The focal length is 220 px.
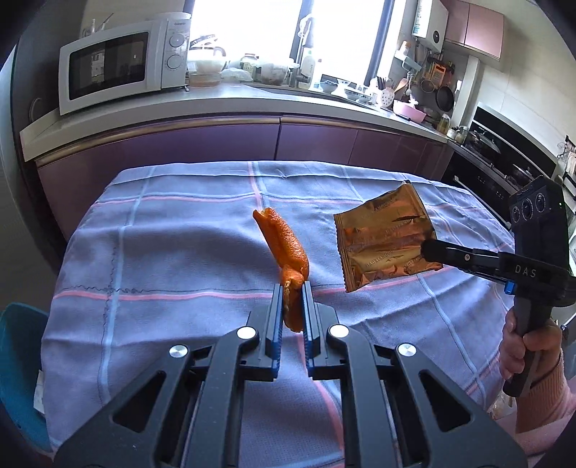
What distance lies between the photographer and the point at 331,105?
612mm

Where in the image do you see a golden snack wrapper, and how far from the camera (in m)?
(383, 239), 0.168 m

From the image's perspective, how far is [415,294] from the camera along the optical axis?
8.36 inches

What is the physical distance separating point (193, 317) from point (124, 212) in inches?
6.53

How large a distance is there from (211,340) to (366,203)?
15.8 centimetres

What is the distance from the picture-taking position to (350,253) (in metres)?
0.173

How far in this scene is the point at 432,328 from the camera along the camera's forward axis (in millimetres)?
181

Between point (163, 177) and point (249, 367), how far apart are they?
0.299 metres

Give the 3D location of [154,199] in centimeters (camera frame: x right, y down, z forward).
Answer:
(-17.0, -4.1, 23.8)

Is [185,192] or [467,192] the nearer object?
[185,192]

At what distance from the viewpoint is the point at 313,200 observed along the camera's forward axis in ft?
1.009

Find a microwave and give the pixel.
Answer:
(119, 63)

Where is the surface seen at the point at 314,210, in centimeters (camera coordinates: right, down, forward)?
(3.1, -3.0, 29.1)

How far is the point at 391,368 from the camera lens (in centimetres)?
6.0

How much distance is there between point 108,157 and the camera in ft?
1.205

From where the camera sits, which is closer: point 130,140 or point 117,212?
point 117,212

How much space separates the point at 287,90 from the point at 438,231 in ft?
3.125

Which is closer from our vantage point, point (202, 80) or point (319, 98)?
point (202, 80)

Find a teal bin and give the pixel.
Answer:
[20, 371]

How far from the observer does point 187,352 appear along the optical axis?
6.4 centimetres

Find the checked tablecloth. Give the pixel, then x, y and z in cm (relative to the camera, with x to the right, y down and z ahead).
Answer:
[173,252], at (-11.1, 1.8, 18.7)

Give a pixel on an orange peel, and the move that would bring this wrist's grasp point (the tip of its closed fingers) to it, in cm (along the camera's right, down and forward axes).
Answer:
(283, 241), offset (-0.5, -2.9, 1.4)
